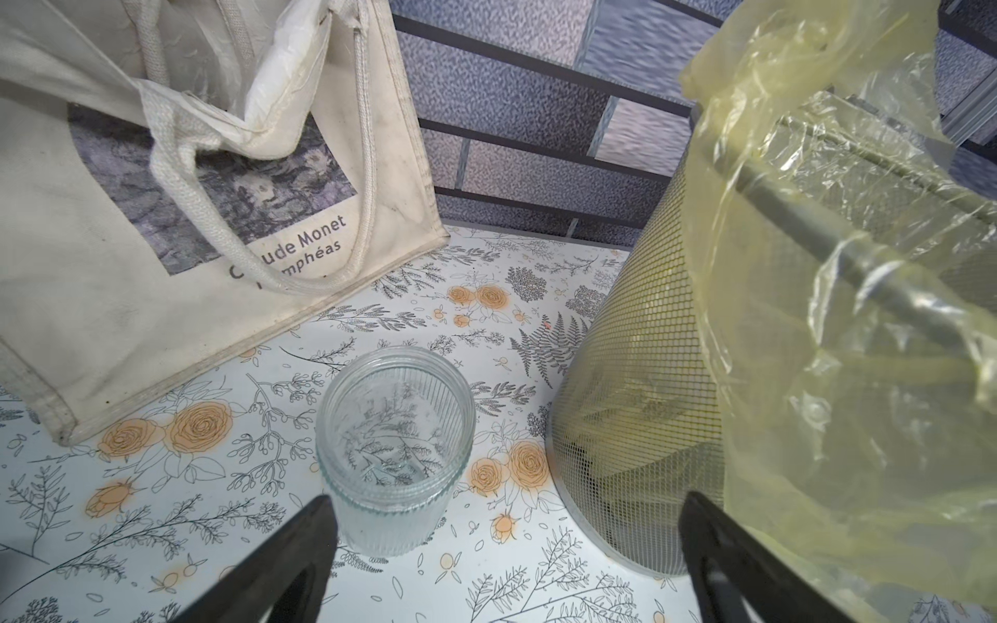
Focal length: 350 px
would 5.5 cm of forward travel leave the gripper short of the yellow plastic bag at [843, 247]
Write 1 for yes and 0 for no.

0

teleop check: sideways distance from claw to the yellow plastic bag?

10.2 cm right

Tell me the up/down offset of the yellow plastic bag relative to the end effector's line of sight in the wrist image.

5.6 cm up

